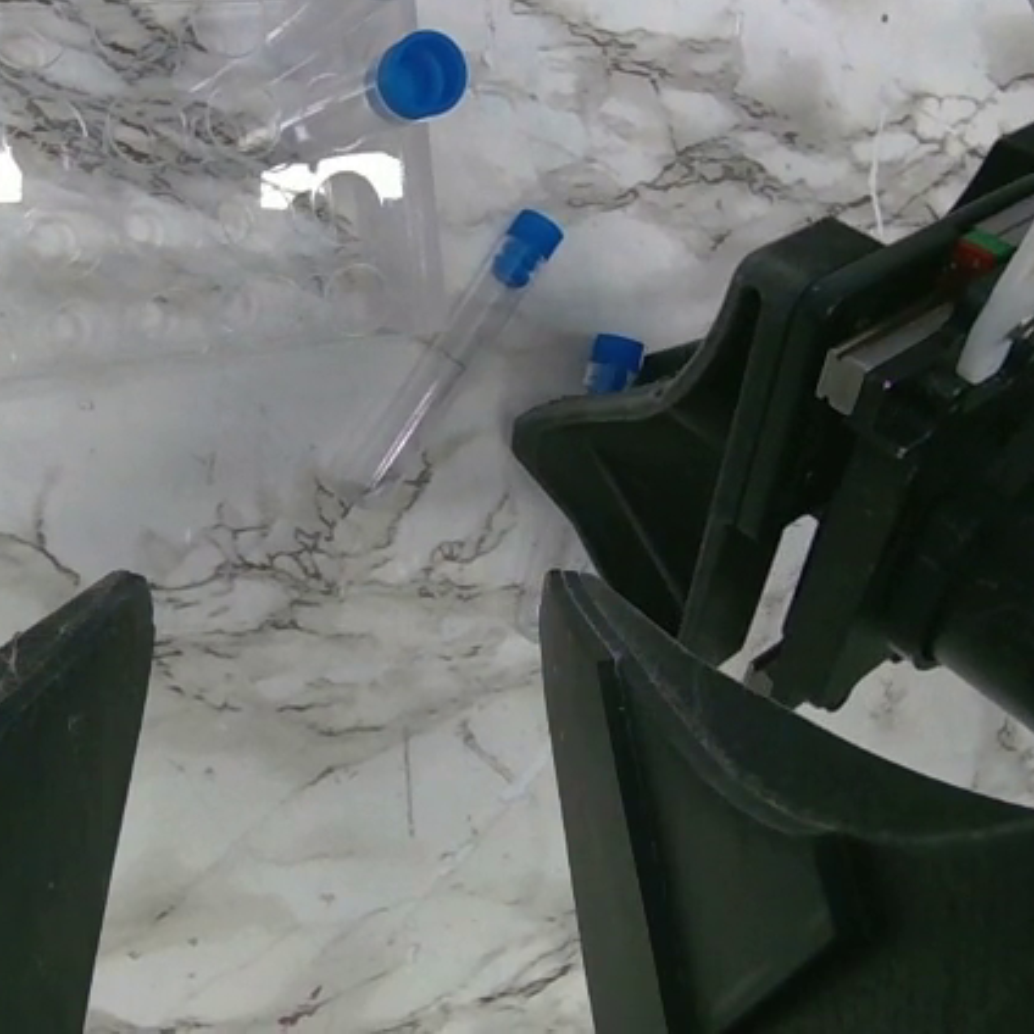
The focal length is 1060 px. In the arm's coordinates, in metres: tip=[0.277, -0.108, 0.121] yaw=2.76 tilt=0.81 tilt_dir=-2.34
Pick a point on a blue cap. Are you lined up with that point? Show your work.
Blue cap: at (418, 81)
Where the gripper would land if it went straight down: (196, 482)
Gap right in the picture ≈ 0.018 m
Gap up in the picture ≈ 0.075 m
Picture right, in the arm's axes = (cos(yaw), sin(yaw)) = (cos(2.76), sin(2.76)) = (-0.928, 0.372)
Picture up, in the arm's axes = (-sin(yaw), cos(yaw)) = (-0.372, -0.928)
Move = gap right * picture right + gap up * picture up = 0.018 * (-0.928, 0.372) + 0.075 * (-0.372, -0.928) = (-0.045, -0.063) m
Goal = tip + move = (0.277, -0.108) + (-0.045, -0.063) = (0.232, -0.171) m
Distance to move = sqrt((-0.045)^2 + (-0.063)^2) = 0.077 m
Lined up (within 0.02 m)? 0.077 >= 0.02, so no
